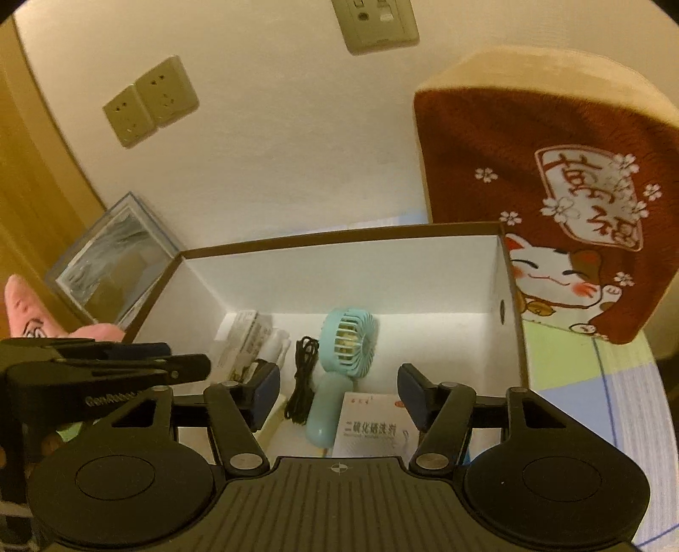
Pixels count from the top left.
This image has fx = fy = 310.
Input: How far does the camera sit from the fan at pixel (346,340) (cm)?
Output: 26.8 centimeters
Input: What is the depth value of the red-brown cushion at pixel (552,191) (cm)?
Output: 18.0 centimeters
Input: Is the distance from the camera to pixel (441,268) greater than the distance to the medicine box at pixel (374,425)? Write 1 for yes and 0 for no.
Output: 1
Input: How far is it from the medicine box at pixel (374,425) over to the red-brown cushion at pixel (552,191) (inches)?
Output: 8.5 inches
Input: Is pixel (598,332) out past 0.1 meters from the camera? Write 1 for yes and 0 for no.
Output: 1
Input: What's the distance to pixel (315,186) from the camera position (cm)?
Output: 43.6 centimeters
